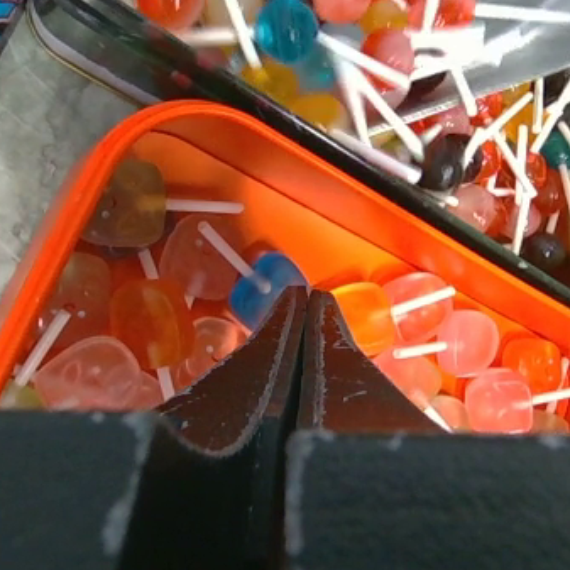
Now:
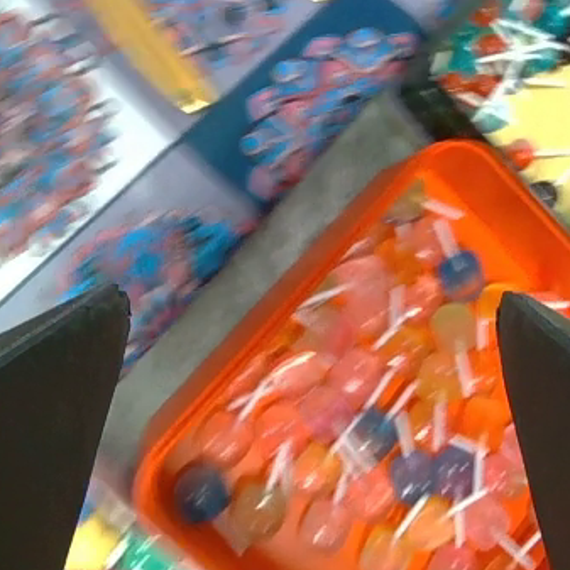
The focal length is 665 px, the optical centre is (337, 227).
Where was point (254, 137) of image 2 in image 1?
out of view
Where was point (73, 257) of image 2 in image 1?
out of view
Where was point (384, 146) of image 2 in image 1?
[69, 108]
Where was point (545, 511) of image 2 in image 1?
on the gripper
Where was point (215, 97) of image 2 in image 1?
out of view
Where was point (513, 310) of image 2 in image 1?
on the gripper
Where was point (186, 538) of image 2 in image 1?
out of view
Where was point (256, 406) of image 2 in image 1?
out of view
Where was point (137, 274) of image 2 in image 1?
out of view
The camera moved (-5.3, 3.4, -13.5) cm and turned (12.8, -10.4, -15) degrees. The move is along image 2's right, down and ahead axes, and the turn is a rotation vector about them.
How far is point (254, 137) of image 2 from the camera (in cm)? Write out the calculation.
Match in image 1: out of view, so can't triangulate
Estimated depth ≈ 28.6 cm
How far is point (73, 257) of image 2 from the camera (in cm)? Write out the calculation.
Match in image 1: out of view, so can't triangulate
Estimated depth ≈ 26.4 cm
